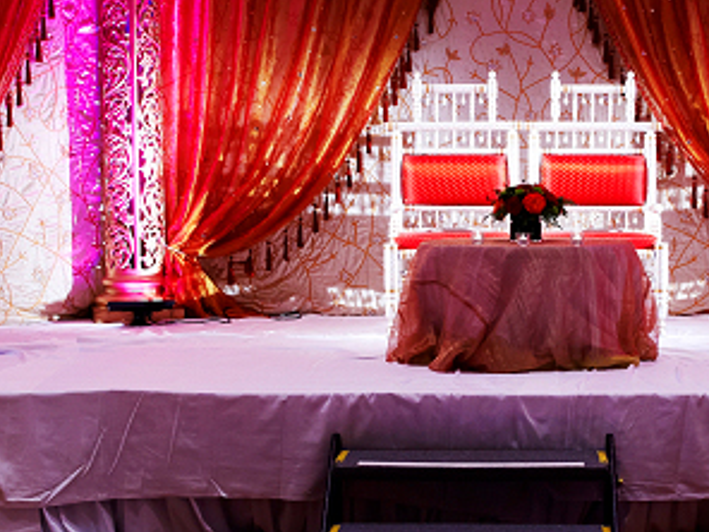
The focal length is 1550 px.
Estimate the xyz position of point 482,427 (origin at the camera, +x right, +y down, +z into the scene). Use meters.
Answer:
(0.40, 0.50, 4.79)

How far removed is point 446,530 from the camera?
4396mm

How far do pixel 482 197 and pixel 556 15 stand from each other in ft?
3.52

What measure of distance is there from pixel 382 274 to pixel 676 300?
1.45 meters

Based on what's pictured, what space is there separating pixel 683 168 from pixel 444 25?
1.36 meters

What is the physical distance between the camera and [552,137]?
755 centimetres

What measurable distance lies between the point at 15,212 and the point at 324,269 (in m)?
1.50

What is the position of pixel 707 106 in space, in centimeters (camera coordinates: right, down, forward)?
(168, -75, 738)

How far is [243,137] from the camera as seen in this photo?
7.42m

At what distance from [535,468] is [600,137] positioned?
3.28m

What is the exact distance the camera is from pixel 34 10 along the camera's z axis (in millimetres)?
7186

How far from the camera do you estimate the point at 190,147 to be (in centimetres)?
738

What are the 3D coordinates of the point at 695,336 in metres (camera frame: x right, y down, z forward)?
(1.43, 0.30, 6.46)

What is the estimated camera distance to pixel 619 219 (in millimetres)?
7260

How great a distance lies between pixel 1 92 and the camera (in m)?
7.16

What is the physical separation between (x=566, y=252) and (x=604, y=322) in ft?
0.92

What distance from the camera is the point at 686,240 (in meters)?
7.55

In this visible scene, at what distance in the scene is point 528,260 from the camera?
5.21 meters
